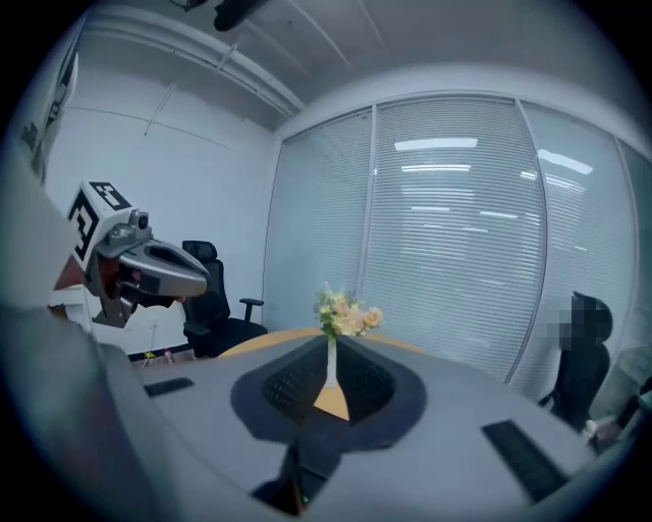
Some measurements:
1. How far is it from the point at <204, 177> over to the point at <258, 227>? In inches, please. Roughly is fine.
around 30 in
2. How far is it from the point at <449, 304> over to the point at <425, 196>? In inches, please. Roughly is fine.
around 24 in
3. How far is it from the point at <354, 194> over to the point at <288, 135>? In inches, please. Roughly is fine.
around 47 in
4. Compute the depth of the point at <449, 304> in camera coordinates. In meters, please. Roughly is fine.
around 0.68 m
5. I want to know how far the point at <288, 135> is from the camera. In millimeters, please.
around 1404 mm
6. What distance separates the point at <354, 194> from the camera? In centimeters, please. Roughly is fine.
around 101 cm
